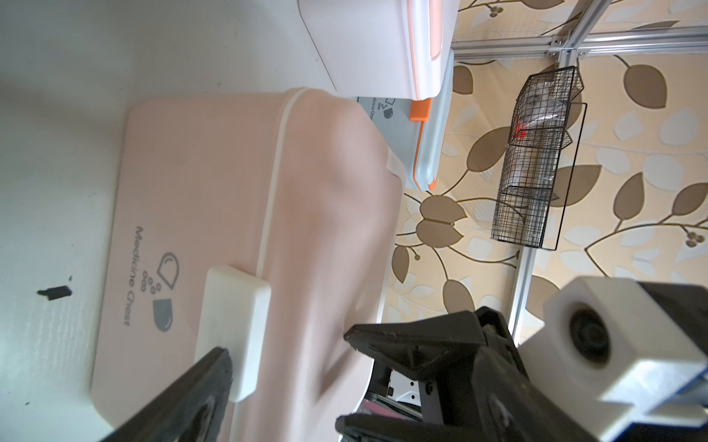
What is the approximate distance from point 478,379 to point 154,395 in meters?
0.16

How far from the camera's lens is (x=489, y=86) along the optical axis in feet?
2.32

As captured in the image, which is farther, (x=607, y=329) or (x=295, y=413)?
(x=295, y=413)

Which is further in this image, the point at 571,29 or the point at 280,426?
the point at 571,29

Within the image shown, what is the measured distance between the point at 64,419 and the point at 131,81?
20.2 centimetres

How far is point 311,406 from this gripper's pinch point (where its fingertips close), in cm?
5.1

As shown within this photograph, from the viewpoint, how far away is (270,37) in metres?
0.25

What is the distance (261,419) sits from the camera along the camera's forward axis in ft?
0.35

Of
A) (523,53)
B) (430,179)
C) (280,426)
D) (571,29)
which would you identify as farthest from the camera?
(523,53)

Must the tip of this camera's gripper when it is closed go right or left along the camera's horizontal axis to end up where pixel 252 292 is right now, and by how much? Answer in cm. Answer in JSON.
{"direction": "left", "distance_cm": 4.1}

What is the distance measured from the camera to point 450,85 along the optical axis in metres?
0.46

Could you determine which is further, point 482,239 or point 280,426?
point 482,239

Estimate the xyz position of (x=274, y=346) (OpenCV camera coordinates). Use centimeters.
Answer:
(-3.5, 5.2, 10.8)

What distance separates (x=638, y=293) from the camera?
0.301ft

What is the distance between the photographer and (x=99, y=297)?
0.521ft

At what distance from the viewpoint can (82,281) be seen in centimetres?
15.0

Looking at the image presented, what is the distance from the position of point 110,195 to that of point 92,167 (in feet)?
0.06

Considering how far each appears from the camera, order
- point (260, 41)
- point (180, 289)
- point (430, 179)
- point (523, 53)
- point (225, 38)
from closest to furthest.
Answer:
point (180, 289) < point (225, 38) < point (260, 41) < point (430, 179) < point (523, 53)

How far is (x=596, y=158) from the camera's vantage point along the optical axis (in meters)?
0.62

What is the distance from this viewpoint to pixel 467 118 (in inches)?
28.71

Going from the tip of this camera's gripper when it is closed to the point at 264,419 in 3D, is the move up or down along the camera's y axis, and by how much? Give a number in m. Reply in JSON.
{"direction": "down", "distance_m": 0.031}

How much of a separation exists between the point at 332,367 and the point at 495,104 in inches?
31.49

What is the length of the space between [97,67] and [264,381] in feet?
0.61

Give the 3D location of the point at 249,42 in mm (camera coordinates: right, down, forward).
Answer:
(-96, -154, 229)

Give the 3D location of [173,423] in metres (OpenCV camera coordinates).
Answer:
(-0.048, 0.051, 0.066)

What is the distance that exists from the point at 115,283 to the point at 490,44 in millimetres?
893

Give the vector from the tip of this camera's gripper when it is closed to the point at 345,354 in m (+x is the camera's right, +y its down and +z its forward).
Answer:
(-0.005, 0.028, 0.058)
